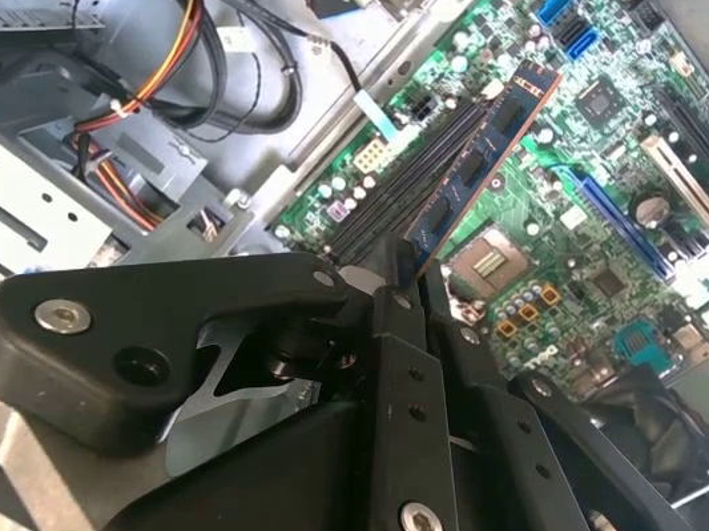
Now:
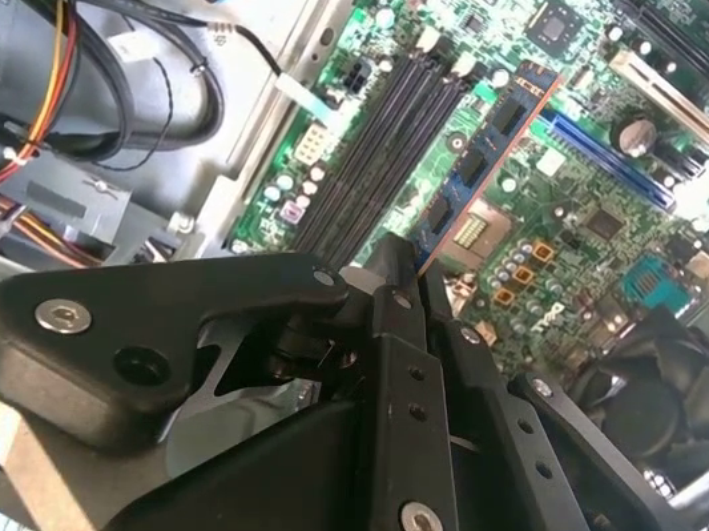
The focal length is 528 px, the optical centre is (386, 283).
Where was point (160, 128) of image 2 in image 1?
[242, 113]
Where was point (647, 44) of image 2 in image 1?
[675, 134]
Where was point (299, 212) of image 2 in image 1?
[344, 212]
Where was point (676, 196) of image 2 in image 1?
[676, 270]
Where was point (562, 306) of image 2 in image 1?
[555, 349]
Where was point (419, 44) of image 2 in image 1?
[484, 91]
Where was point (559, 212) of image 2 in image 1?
[571, 263]
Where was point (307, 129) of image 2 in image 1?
[370, 142]
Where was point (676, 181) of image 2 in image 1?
[679, 257]
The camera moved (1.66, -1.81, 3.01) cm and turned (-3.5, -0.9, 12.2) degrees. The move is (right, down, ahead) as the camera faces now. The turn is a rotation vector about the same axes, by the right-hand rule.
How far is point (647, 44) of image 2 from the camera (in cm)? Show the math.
Match in image 1: (675, 134)
Lens distortion: small
Without the rotation = (675, 134) rotated by (3.5, 0.9, -12.2) degrees = (650, 36)
Disparity in y = 36 − 44 = -8 px, too small to triangulate
Depth ≈ 25.4 cm
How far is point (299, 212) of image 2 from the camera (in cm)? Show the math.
Match in image 1: (344, 212)
Lens distortion: small
Without the rotation = (344, 212) rotated by (3.5, 0.9, -12.2) degrees = (334, 189)
Disparity in x = 334 − 299 = 35 px
Pixels from centre = 334 − 386 = -52 px
Depth = (focal length × move right − pixels from centre × move ahead) ÷ disparity = (528 × 1.66 − (-52) × 3.01) ÷ 35 = (876.48 − (-156.52)) ÷ 35 = 1033 ÷ 35 = 29.5 cm
